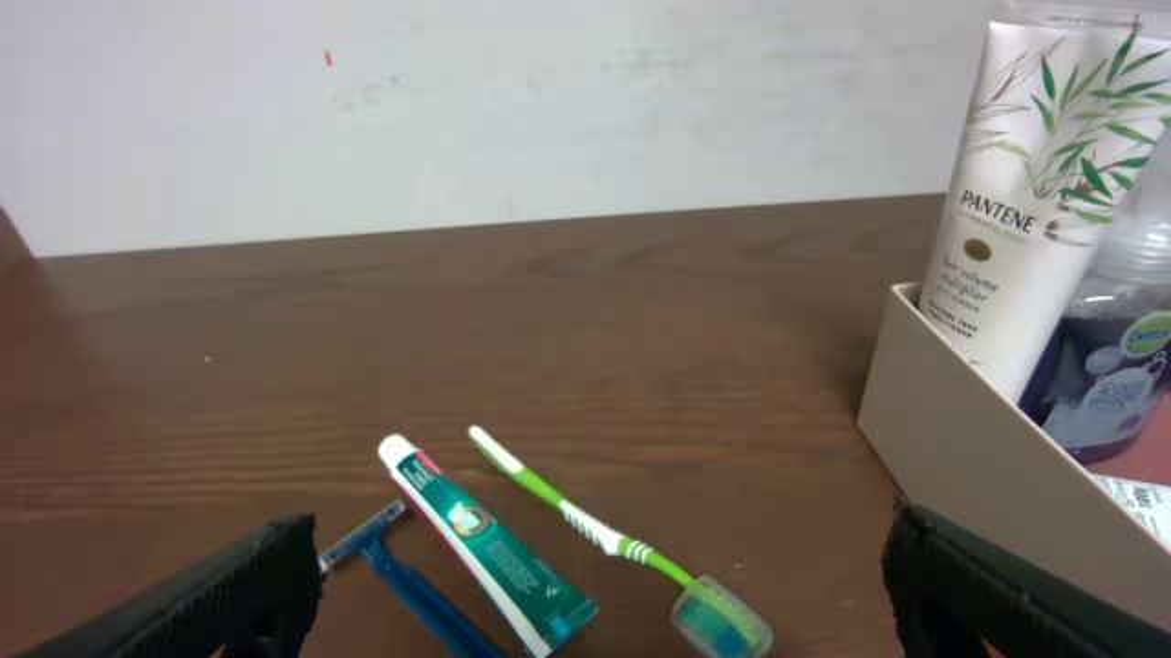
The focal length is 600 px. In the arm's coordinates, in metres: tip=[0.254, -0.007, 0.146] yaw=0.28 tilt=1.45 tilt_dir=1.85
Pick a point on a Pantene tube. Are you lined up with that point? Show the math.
Pantene tube: pixel (1071, 99)
Going straight down, the gripper lands: below the image
Offset right in the image ≈ 0.164 m
Offset up in the image ≈ 0.145 m
Image right, in the arm's axes = (cos(yaw), sin(yaw)) = (cos(0.28), sin(0.28)) = (0.961, 0.276)
Image up, in the arm's axes = (-sin(yaw), cos(yaw)) = (-0.276, 0.961)
Move = offset right · image right + offset up · image up = 0.164 · (0.961, 0.276) + 0.145 · (-0.276, 0.961) = (0.118, 0.185) m
Target = tip + move = (0.254, -0.007) + (0.118, 0.185) = (0.372, 0.178) m
Length of the move = √(0.118² + 0.185²) = 0.219 m
Lined up (within 0.02 m)? 0.219 ≥ 0.02, so no
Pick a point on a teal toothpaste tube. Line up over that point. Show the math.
Teal toothpaste tube: pixel (546, 609)
Going straight down, the gripper lands: below the image
Offset right in the image ≈ -0.022 m
Offset up in the image ≈ 0.084 m
Image right, in the arm's axes = (cos(yaw), sin(yaw)) = (cos(0.28), sin(0.28)) = (0.961, 0.276)
Image up, in the arm's axes = (-sin(yaw), cos(yaw)) = (-0.276, 0.961)
Move = offset right · image right + offset up · image up = -0.022 · (0.961, 0.276) + 0.084 · (-0.276, 0.961) = (-0.044, 0.075) m
Target = tip + move = (0.254, -0.007) + (-0.044, 0.075) = (0.210, 0.068) m
Length of the move = √((-0.044)² + 0.075²) = 0.087 m
Already lined up (within 0.02 m)? 0.087 ≥ 0.02, so no
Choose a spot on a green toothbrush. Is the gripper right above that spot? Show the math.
Green toothbrush: pixel (721, 627)
Going straight down, the gripper lands: below the image
Offset right in the image ≈ 0.049 m
Offset up in the image ≈ 0.071 m
Image right, in the arm's axes = (cos(yaw), sin(yaw)) = (cos(0.28), sin(0.28)) = (0.961, 0.276)
Image up, in the arm's axes = (-sin(yaw), cos(yaw)) = (-0.276, 0.961)
Move = offset right · image right + offset up · image up = 0.049 · (0.961, 0.276) + 0.071 · (-0.276, 0.961) = (0.027, 0.082) m
Target = tip + move = (0.254, -0.007) + (0.027, 0.082) = (0.281, 0.075) m
Length of the move = √(0.027² + 0.082²) = 0.086 m
Lined up (within 0.02 m)? 0.086 ≥ 0.02, so no
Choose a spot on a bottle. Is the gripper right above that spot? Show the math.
Bottle: pixel (1107, 381)
Going straight down, the gripper lands: below the image
Offset right in the image ≈ 0.233 m
Offset up in the image ≈ 0.149 m
Image right, in the arm's axes = (cos(yaw), sin(yaw)) = (cos(0.28), sin(0.28)) = (0.961, 0.276)
Image up, in the arm's axes = (-sin(yaw), cos(yaw)) = (-0.276, 0.961)
Move = offset right · image right + offset up · image up = 0.233 · (0.961, 0.276) + 0.149 · (-0.276, 0.961) = (0.183, 0.207) m
Target = tip + move = (0.254, -0.007) + (0.183, 0.207) = (0.437, 0.200) m
Length of the move = √(0.183² + 0.207²) = 0.276 m
Lined up (within 0.02 m)? 0.276 ≥ 0.02, so no
